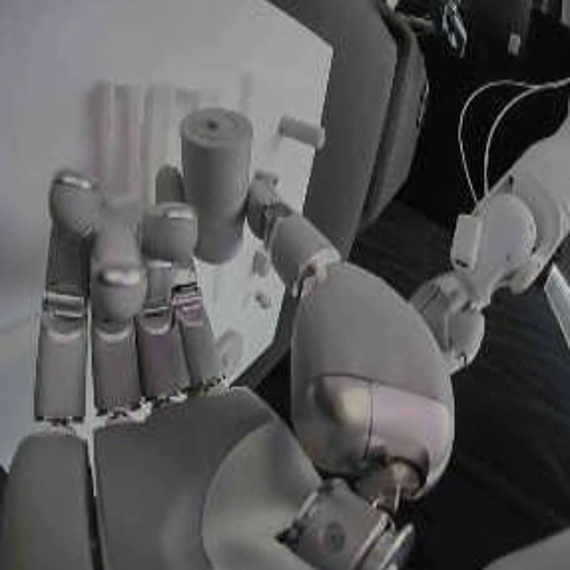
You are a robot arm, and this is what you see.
Prompt: Range to point (x=305, y=88)? Reply in plain English.
Response: The depth is 25.8 cm.

Prompt: Point (x=367, y=34) and point (x=242, y=70): which is further from the camera? Reply in plain English.
Response: It would be point (x=367, y=34).

Prompt: how far away is point (x=242, y=70) from point (x=421, y=238)
Reply in plain English.
Response: I get 307.8 cm.

Prompt: How much distance lies between point (x=367, y=34) and point (x=305, y=88), point to point? Reply in plain English.
Response: ~23.0 cm

Prompt: Estimate the camera's range to point (x=305, y=84). Reply in plain English.
Response: That's 25.4 cm.

Prompt: Find the distance between point (x=317, y=82) and the camera. Reply in plain English.
Response: The camera is 27.5 cm from point (x=317, y=82).

Prompt: What's the distance from my viewpoint to point (x=421, y=238)? Reply in plain English.
Response: Somewhere near 282.1 cm.

